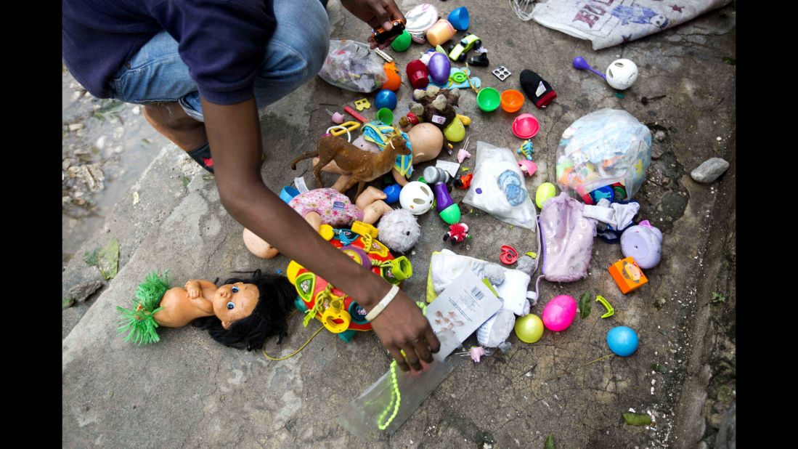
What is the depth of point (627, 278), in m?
2.25
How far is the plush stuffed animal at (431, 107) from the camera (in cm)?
261.5
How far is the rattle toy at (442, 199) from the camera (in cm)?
246.5
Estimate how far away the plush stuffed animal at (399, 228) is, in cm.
226.6
